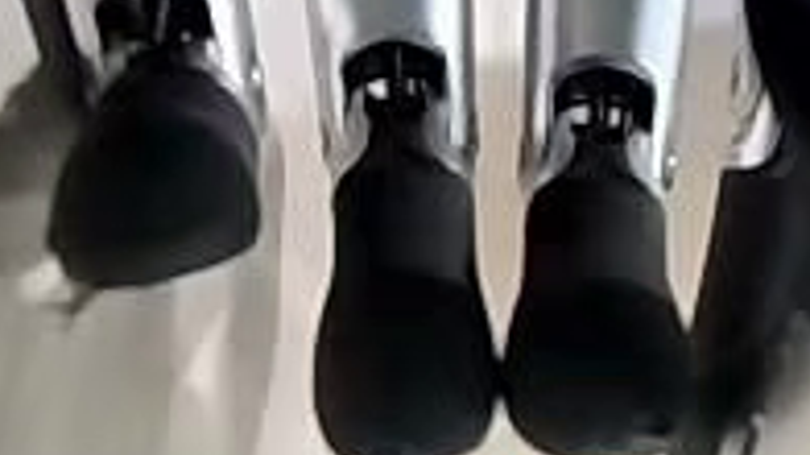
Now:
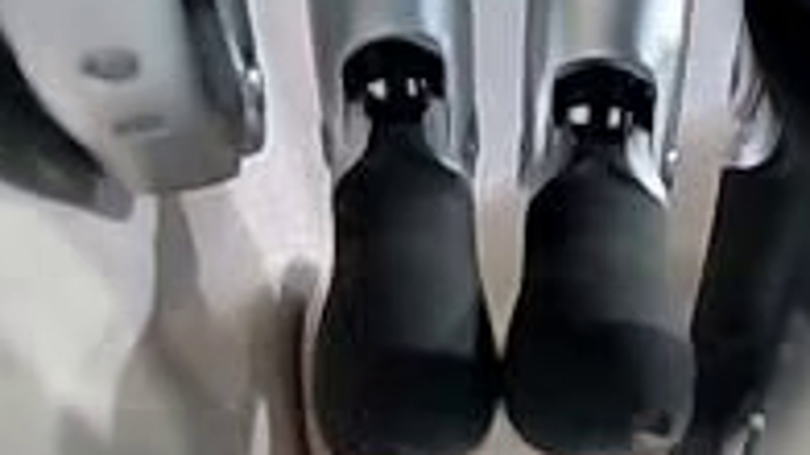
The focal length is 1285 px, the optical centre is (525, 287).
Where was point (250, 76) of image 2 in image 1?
on the gripper
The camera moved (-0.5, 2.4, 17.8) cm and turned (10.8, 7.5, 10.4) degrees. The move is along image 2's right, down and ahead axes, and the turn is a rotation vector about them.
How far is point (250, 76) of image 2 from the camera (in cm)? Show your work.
Match in image 1: it moves with the camera, so can't triangulate
Depth by eye ≈ 12.2 cm
